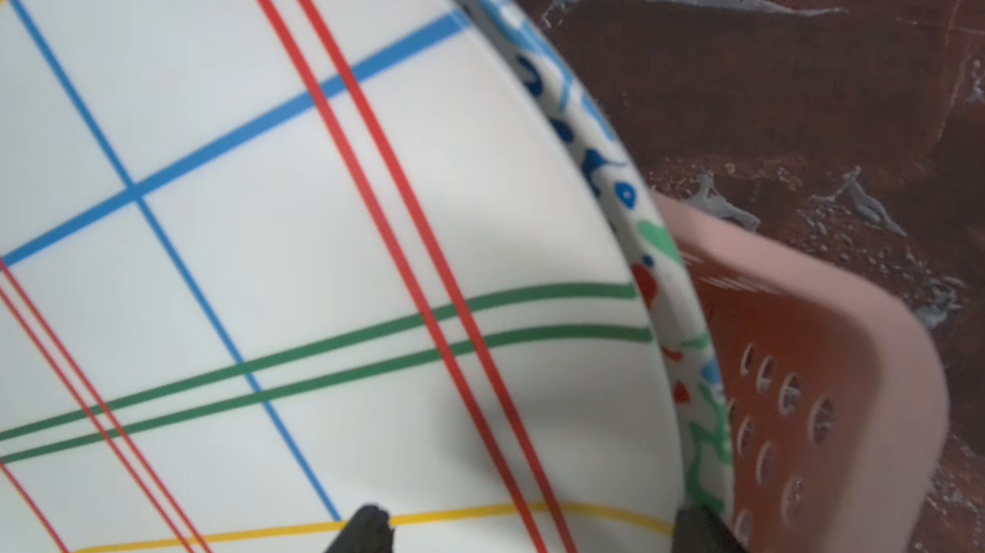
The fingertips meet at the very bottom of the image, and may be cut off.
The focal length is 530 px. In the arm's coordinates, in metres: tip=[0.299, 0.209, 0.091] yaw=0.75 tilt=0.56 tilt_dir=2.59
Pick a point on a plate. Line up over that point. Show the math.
Plate: at (211, 279)
Where the gripper would land: (543, 507)
Offset right in the picture: about -0.069 m
Offset up in the picture: about 0.042 m
Picture right, in the arm's axes = (cos(yaw), sin(yaw)) = (cos(0.75), sin(0.75)) = (0.732, 0.682)
Picture up, in the arm's axes = (-sin(yaw), cos(yaw)) = (-0.682, 0.732)
Move = offset right * picture right + offset up * picture up = -0.069 * (0.732, 0.682) + 0.042 * (-0.682, 0.732) = (-0.079, -0.016) m
Goal = tip + move = (0.299, 0.209) + (-0.079, -0.016) = (0.220, 0.193) m
Length of the move = sqrt((-0.079)^2 + (-0.016)^2) = 0.081 m
Lined up already (within 0.02 m)? 0.081 >= 0.02, so no
